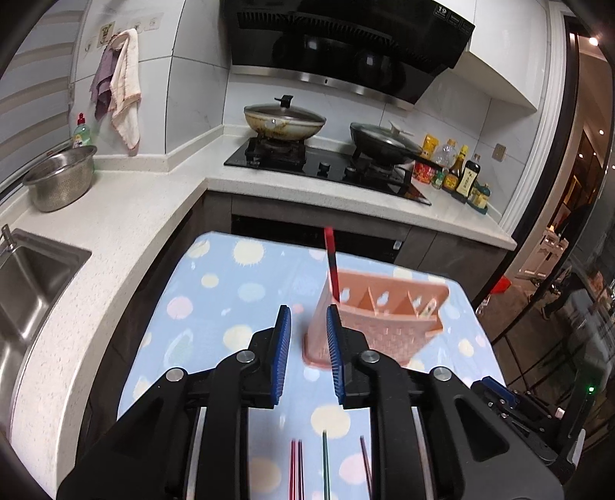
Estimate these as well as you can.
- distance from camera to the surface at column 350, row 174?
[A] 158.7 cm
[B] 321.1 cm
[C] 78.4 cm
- [C] 78.4 cm
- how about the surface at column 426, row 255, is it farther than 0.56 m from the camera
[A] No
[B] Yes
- [B] Yes
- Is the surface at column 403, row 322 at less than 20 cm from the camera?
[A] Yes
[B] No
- [B] No
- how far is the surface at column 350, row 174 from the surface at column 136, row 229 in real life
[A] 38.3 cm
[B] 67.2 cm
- [B] 67.2 cm
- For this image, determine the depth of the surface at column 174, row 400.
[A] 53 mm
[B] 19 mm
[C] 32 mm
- [A] 53 mm
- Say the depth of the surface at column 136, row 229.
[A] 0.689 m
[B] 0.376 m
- [B] 0.376 m
